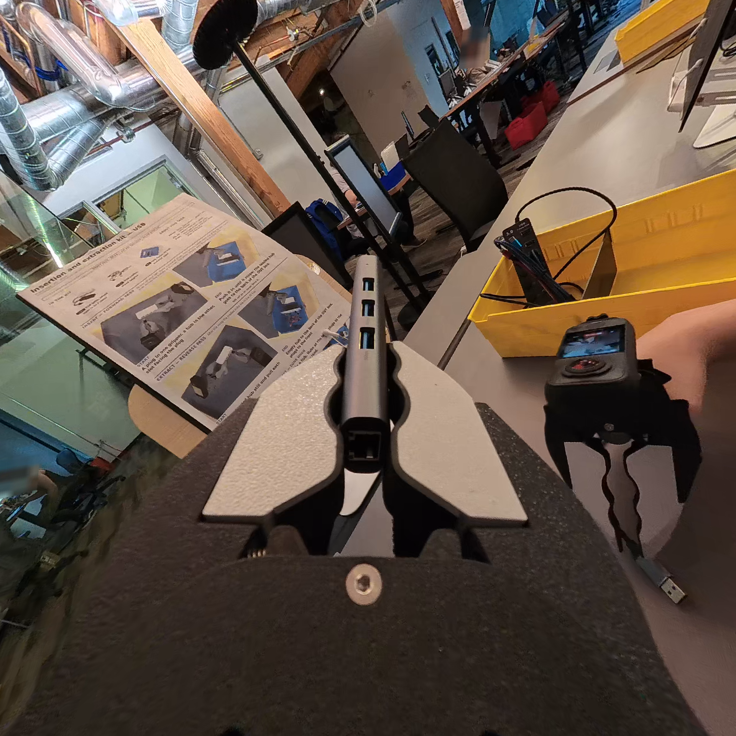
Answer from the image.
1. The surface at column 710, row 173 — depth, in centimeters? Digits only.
58.1
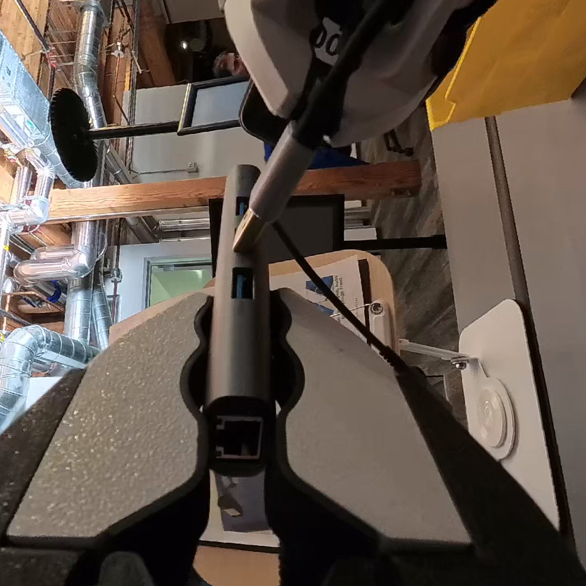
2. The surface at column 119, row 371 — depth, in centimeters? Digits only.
8.9
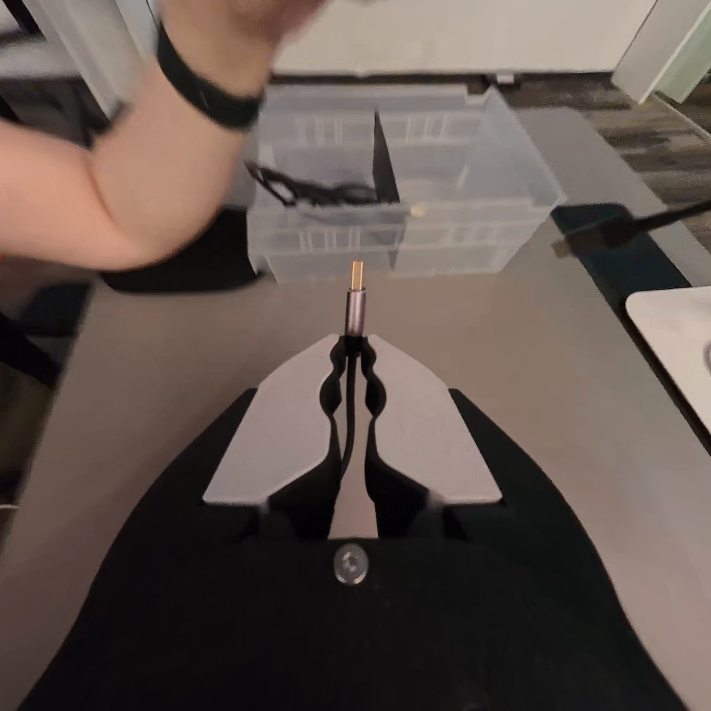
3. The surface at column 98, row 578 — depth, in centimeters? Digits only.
5.2
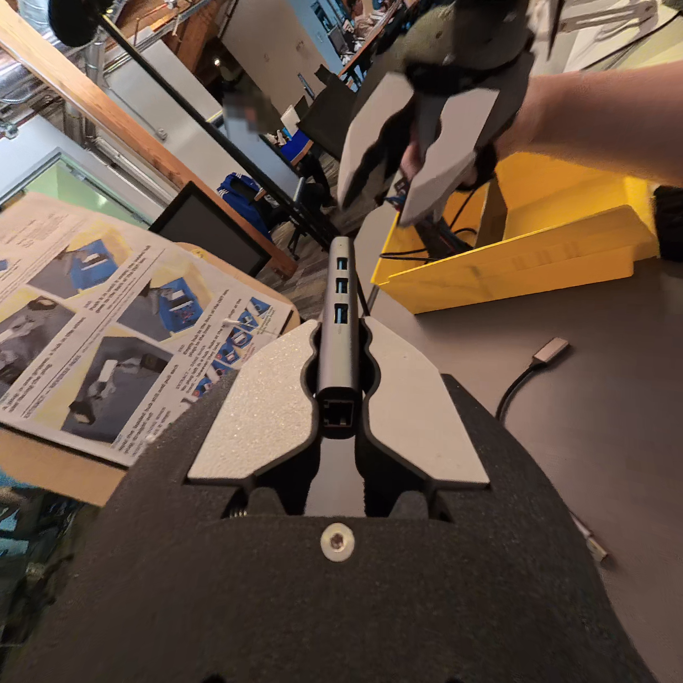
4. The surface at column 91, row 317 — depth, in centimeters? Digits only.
35.9
